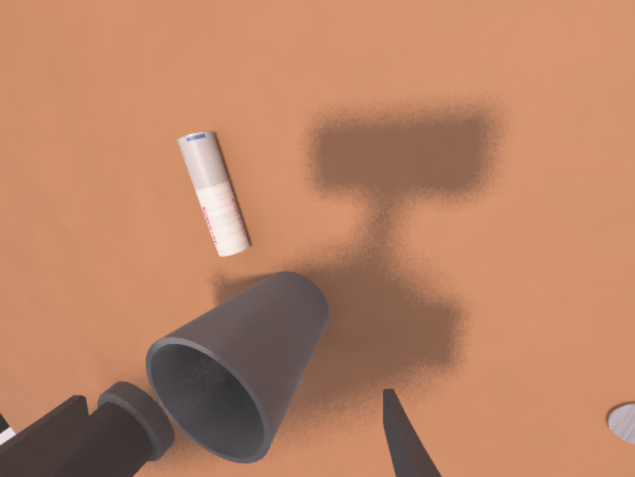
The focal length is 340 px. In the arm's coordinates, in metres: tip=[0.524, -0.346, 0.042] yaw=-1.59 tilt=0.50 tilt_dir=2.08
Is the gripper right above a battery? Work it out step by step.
Battery: at (213, 192)
Spot straight below the gripper: (285, 345)
Error right in the picture ~ -0.056 m
Error up in the picture ~ 0.057 m
Picture right, in the arm's axes = (cos(yaw), sin(yaw)) = (cos(-1.59), sin(-1.59)) = (-0.019, -1.000)
Picture up, in the arm's axes = (-sin(yaw), cos(yaw)) = (1.000, -0.019)
Move = error right * picture right + error up * picture up = -0.056 * (-0.019, -1.000) + 0.057 * (1.000, -0.019) = (0.058, 0.055) m
New position = tip + move = (0.524, -0.346) + (0.058, 0.055) = (0.582, -0.291) m
Distance to move = sqrt(0.058**2 + 0.055**2) = 0.080 m
Lined up (within 0.02 m)? 0.080 >= 0.02, so no
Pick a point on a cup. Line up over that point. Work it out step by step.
Cup: at (253, 351)
Spot straight below the gripper: (285, 345)
Error right in the picture ~ -0.002 m
Error up in the picture ~ 0.011 m
Picture right, in the arm's axes = (cos(yaw), sin(yaw)) = (cos(-1.59), sin(-1.59)) = (-0.019, -1.000)
Picture up, in the arm's axes = (-sin(yaw), cos(yaw)) = (1.000, -0.019)
Move = error right * picture right + error up * picture up = -0.002 * (-0.019, -1.000) + 0.011 * (1.000, -0.019) = (0.011, 0.002) m
New position = tip + move = (0.524, -0.346) + (0.011, 0.002) = (0.535, -0.344) m
Distance to move = sqrt(0.011**2 + 0.002**2) = 0.011 m
Already lined up (within 0.02 m)? 0.011 < 0.02, so yes
